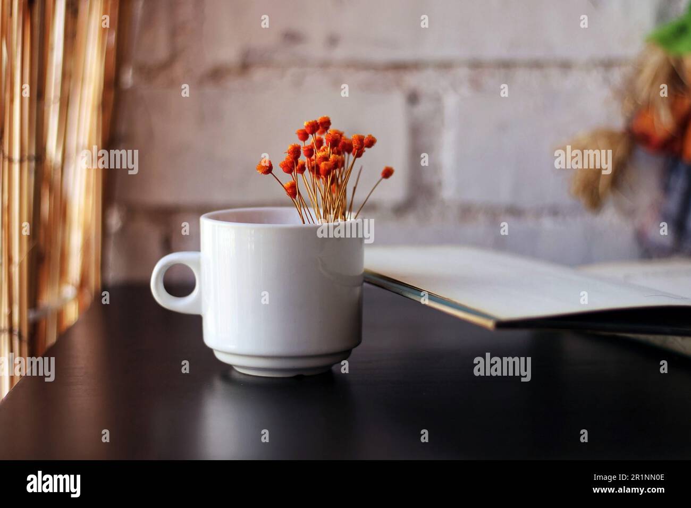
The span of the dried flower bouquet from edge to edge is 58 mm.
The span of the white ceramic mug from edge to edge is 80 mm.
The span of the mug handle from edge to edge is 25 mm.
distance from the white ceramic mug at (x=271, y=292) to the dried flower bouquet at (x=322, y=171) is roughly 64 mm
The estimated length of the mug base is 63 mm.
